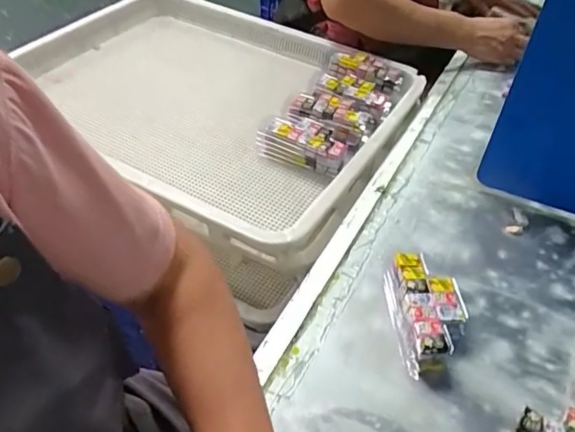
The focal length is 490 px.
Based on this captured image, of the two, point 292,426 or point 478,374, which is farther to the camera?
point 478,374

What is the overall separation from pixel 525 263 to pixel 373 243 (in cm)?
18.3

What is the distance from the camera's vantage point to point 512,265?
0.590 m

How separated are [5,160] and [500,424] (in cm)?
45.4

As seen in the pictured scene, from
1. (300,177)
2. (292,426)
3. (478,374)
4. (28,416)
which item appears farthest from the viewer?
(300,177)

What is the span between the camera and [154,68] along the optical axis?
103.5 centimetres

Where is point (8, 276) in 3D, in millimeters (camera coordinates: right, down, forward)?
(-136, 30, 239)

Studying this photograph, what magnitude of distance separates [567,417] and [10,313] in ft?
1.534

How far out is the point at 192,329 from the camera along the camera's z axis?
1.157ft

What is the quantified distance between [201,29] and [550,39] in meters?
0.782

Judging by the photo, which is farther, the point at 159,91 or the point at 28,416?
the point at 159,91

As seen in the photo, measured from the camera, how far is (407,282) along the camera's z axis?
1.724ft

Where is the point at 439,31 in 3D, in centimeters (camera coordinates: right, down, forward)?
(28.7, -34.7, 92.6)

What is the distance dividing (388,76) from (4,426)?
77.1cm

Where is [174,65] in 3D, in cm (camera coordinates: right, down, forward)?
(-23.9, -31.8, 103.8)

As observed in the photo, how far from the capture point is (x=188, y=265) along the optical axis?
360 millimetres

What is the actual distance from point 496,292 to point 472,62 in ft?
1.799

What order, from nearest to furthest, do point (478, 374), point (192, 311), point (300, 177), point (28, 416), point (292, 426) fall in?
1. point (28, 416)
2. point (192, 311)
3. point (292, 426)
4. point (478, 374)
5. point (300, 177)

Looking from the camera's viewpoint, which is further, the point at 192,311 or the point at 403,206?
the point at 403,206

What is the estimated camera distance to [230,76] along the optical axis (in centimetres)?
101.3

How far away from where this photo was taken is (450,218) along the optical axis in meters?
0.647

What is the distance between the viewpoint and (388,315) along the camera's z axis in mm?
528

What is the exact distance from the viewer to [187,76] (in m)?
1.024
